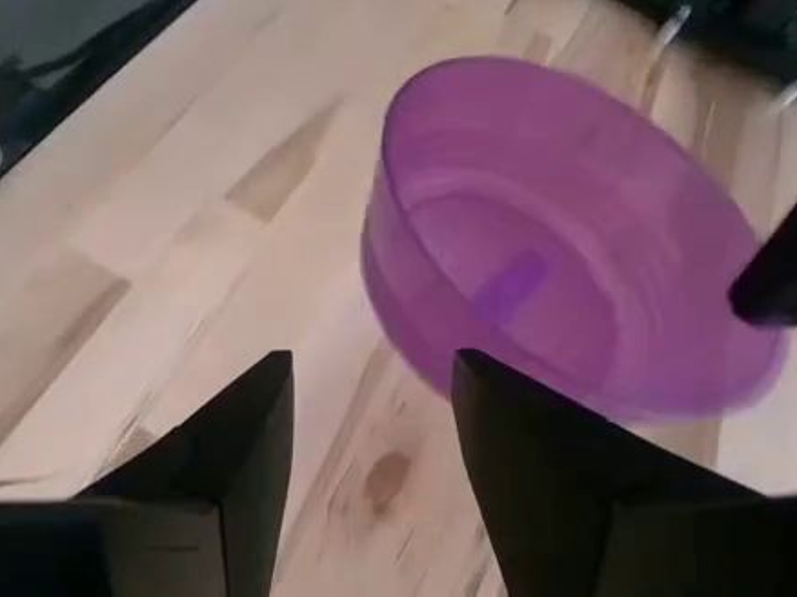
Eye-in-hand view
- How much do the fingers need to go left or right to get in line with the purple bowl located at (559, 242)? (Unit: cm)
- right 6.9 cm
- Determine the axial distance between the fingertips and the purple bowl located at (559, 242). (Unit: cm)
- 9.6 cm
